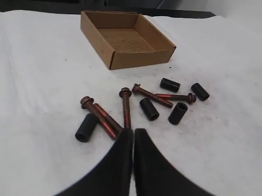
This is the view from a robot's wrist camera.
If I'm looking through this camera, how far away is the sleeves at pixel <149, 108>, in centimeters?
~29.7 cm

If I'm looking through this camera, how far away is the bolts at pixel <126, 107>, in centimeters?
~29.3 cm

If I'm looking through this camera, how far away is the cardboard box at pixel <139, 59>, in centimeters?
~38.6 cm

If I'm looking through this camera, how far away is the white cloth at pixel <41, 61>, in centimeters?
~32.7 cm

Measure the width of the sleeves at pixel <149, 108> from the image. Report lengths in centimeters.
~1.8 cm

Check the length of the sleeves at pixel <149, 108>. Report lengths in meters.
~0.036 m

